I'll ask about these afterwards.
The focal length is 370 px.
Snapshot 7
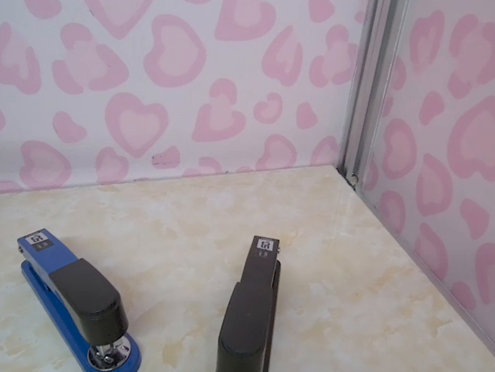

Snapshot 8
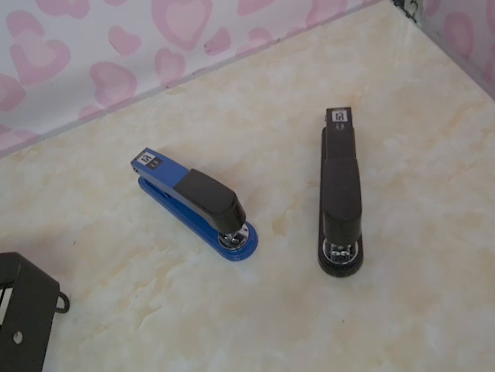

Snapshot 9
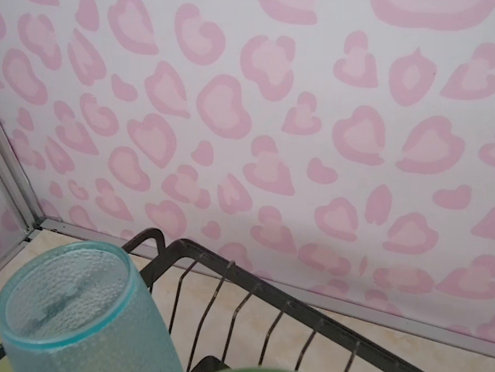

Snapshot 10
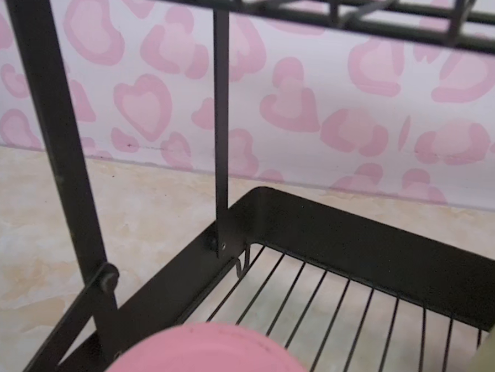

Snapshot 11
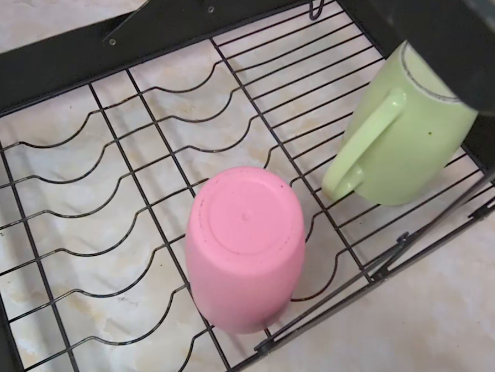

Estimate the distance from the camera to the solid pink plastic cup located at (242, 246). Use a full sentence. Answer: The solid pink plastic cup located at (242, 246) is at a depth of 18.2cm.
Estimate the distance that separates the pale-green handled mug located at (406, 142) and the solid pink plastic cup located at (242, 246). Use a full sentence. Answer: Measured point to point, the pale-green handled mug located at (406, 142) and the solid pink plastic cup located at (242, 246) are 14.2cm apart.
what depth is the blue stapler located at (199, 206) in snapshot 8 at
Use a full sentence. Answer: The blue stapler located at (199, 206) in snapshot 8 has a depth from the camera of 29.9cm.
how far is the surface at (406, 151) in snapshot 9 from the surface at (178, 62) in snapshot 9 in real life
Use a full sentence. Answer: The actual distance between the surface at (178, 62) in snapshot 9 and the surface at (406, 151) in snapshot 9 is close to 26.8cm.
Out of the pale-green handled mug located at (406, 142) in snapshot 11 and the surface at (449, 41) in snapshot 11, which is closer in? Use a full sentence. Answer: Of the pale-green handled mug located at (406, 142) in snapshot 11 and the surface at (449, 41) in snapshot 11, the lower depth value goes to the surface at (449, 41) in snapshot 11.
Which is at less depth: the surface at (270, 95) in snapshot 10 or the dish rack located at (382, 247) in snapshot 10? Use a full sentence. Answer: Comparing the surface at (270, 95) in snapshot 10 and the dish rack located at (382, 247) in snapshot 10, the smaller distance from the camera belongs to the dish rack located at (382, 247) in snapshot 10.
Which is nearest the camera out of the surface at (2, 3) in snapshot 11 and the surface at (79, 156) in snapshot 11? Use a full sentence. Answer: Comparing how far the surface at (2, 3) in snapshot 11 and the surface at (79, 156) in snapshot 11 are from the camera, the nearer is the surface at (79, 156) in snapshot 11.
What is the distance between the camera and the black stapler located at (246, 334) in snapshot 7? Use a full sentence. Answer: The z-distance from the camera to the black stapler located at (246, 334) in snapshot 7 is 20.4cm.
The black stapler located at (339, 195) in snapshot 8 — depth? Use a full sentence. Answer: The estimated depth of the black stapler located at (339, 195) in snapshot 8 from the camera is 27.1cm.
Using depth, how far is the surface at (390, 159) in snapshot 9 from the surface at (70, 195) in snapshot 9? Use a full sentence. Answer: The distance separating the surface at (390, 159) in snapshot 9 and the surface at (70, 195) in snapshot 9 is roughly 52.3cm.
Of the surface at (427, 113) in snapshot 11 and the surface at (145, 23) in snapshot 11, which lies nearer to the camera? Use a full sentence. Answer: Checking the surface at (427, 113) in snapshot 11 against the surface at (145, 23) in snapshot 11, the one with less depth is the surface at (427, 113) in snapshot 11.
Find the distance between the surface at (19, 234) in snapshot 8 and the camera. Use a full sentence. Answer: Along the camera's viewing axis, the surface at (19, 234) in snapshot 8 is 39.9cm out.
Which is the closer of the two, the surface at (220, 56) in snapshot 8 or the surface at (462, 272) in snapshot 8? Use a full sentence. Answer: Of the two, the surface at (220, 56) in snapshot 8 and the surface at (462, 272) in snapshot 8, the one nearest the camera is the surface at (462, 272) in snapshot 8.
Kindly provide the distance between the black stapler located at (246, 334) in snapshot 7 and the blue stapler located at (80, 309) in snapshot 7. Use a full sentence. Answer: The distance of the black stapler located at (246, 334) in snapshot 7 from the blue stapler located at (80, 309) in snapshot 7 is about 10.3cm.
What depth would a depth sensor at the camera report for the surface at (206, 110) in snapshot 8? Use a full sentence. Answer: The surface at (206, 110) in snapshot 8 is at a depth of 45.3cm.
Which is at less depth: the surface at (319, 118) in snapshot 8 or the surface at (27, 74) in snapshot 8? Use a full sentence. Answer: The nearer to the camera, of the surface at (319, 118) in snapshot 8 and the surface at (27, 74) in snapshot 8, is the surface at (319, 118) in snapshot 8.
